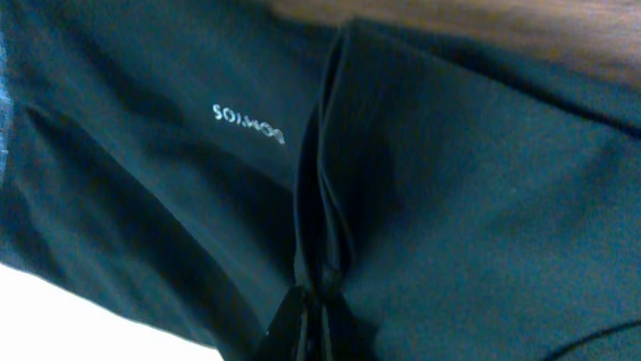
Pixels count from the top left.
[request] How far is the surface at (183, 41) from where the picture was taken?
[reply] around 0.140 meters
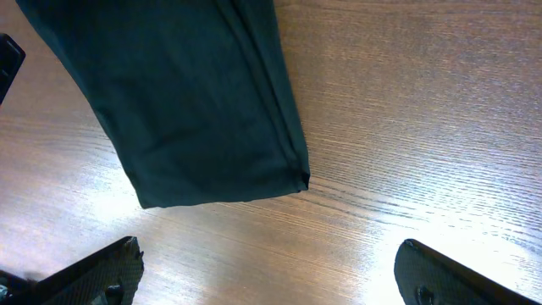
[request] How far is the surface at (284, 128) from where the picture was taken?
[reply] around 0.239 meters
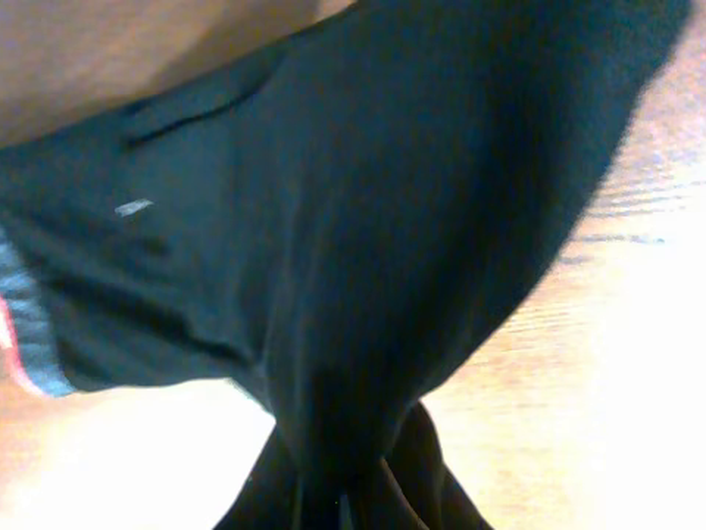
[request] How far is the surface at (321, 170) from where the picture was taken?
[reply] around 0.222 meters
